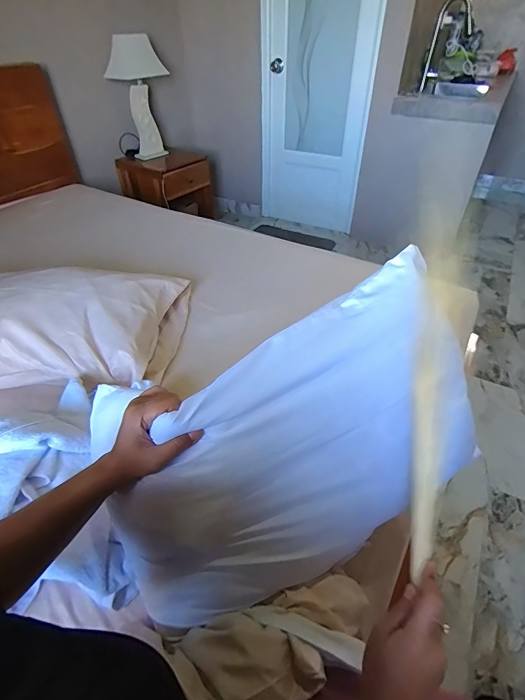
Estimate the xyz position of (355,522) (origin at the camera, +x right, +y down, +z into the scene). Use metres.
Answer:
(0.131, 0.242, 0.503)

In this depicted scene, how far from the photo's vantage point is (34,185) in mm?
1845

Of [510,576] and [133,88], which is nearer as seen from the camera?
[510,576]

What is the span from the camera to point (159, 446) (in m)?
0.396

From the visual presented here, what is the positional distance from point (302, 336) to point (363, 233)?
219.5cm

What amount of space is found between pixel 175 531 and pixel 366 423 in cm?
27.8

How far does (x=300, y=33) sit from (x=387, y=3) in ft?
1.686

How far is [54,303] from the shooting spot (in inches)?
32.93

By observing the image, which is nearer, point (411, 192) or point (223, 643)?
point (223, 643)

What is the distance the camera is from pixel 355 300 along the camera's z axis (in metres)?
0.501

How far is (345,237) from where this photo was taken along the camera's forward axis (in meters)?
2.463

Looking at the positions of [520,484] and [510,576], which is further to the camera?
[520,484]

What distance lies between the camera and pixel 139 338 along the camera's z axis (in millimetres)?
824

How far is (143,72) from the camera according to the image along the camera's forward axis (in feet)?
6.327

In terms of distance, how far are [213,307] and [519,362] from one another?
4.619 feet

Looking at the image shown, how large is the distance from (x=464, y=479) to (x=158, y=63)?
2.468 meters

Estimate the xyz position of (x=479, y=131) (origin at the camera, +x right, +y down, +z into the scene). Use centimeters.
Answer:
(108.7, -109.9, 179.7)

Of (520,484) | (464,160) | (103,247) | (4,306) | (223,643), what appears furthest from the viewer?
(464,160)

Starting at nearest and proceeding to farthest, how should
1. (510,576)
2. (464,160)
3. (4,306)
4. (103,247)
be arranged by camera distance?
(4,306)
(510,576)
(103,247)
(464,160)

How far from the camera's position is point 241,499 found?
0.437m

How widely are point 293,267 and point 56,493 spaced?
1104 mm

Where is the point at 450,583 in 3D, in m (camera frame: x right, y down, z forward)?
(0.513, 0.638, 0.979)

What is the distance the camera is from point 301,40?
6.592ft
